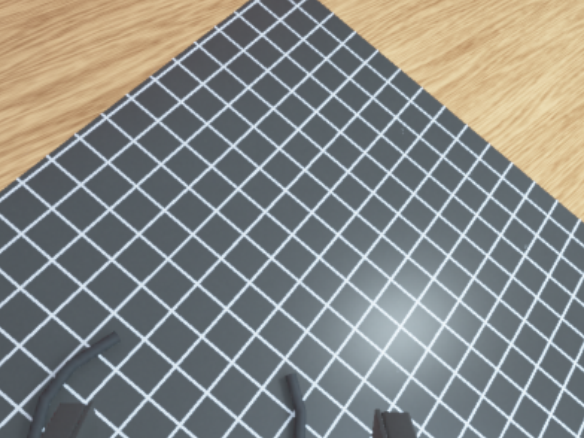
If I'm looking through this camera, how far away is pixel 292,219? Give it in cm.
about 38.3 cm

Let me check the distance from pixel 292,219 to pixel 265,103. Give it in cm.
about 9.3 cm

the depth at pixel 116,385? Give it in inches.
about 11.8 in

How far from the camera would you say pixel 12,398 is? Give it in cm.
about 28.0 cm

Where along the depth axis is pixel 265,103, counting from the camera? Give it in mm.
about 420 mm

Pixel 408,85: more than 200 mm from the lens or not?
yes

